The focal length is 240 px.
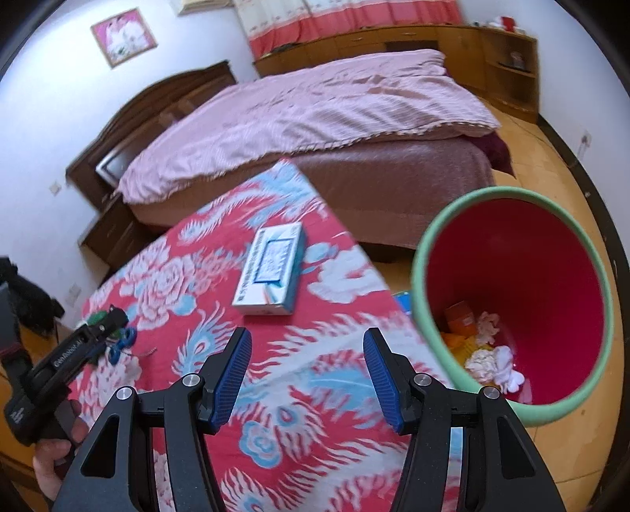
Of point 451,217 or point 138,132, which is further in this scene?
point 138,132

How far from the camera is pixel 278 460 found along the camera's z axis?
0.414 ft

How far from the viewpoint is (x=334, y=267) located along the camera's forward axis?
0.678 ft

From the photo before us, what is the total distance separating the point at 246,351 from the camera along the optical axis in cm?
10.9

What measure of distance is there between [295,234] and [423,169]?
417 mm

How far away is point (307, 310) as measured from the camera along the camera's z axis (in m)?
0.190

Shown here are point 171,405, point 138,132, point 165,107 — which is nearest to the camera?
point 171,405

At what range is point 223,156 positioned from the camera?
755 millimetres

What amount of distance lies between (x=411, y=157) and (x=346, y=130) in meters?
0.178

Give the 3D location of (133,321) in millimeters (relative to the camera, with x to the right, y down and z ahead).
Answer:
(-244, 71, 268)

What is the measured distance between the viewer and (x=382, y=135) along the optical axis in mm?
472

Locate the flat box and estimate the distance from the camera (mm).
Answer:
[272,272], 201 mm

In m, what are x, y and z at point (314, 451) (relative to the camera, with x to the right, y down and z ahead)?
(0.003, 0.116, 0.124)

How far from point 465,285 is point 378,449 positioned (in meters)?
0.284

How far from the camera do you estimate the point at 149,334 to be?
0.242 metres

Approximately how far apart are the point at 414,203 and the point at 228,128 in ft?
3.074

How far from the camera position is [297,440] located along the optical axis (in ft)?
0.434

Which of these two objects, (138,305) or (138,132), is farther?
(138,132)
